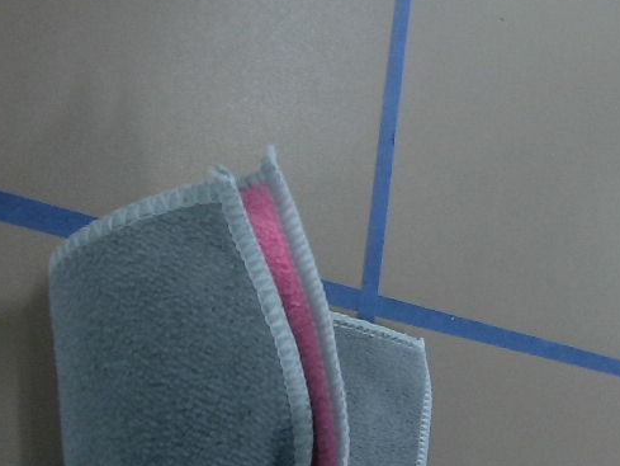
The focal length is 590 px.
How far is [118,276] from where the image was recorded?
0.17 meters

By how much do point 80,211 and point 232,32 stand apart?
0.341 ft

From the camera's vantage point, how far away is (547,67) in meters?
0.37

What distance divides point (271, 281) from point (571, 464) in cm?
24.8

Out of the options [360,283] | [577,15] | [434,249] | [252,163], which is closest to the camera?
[252,163]

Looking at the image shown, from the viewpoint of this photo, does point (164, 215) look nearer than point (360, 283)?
Yes

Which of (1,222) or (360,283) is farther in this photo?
(360,283)

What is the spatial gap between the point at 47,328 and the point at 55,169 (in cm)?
5.6

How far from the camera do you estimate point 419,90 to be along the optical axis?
310 millimetres

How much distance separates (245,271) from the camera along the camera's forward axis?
0.17 metres

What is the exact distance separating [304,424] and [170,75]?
0.15 m

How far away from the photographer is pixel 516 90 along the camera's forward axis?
353 millimetres

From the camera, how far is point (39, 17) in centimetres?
21.2

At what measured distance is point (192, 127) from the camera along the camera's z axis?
0.785ft

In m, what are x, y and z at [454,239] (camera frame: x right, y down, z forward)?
(0.075, 0.003, 0.309)

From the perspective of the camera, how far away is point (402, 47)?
0.31 meters

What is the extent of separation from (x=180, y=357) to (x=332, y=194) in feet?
0.42

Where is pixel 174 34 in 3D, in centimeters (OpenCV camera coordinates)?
(-5.6, -8.2, 24.1)

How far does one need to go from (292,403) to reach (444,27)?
0.24 meters

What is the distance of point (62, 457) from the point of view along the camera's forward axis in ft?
0.65

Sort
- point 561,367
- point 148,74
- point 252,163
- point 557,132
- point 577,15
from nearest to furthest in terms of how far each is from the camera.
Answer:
point 148,74 → point 252,163 → point 561,367 → point 557,132 → point 577,15

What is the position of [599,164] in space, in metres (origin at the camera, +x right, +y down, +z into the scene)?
(0.187, -0.044, 0.386)

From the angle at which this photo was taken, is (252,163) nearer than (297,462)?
No
